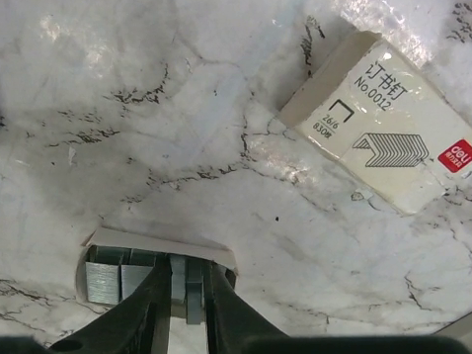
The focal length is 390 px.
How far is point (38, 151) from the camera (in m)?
0.128
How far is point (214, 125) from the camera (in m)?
0.124
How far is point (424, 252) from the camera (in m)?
0.156
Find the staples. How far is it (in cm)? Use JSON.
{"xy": [194, 287], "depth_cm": 15.1}
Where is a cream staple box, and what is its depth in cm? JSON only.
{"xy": [387, 119], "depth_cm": 10.6}
